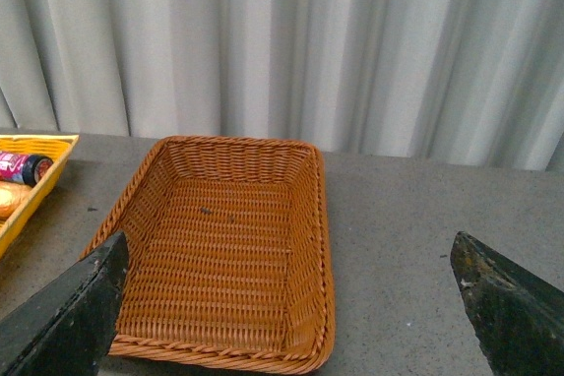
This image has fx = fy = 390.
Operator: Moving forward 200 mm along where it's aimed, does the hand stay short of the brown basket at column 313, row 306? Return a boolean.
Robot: False
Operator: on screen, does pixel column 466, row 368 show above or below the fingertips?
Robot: Below
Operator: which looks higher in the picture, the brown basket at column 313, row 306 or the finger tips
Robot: The finger tips
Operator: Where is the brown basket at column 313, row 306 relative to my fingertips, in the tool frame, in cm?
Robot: 4.9 right; 22.8 down; 16.1 forward
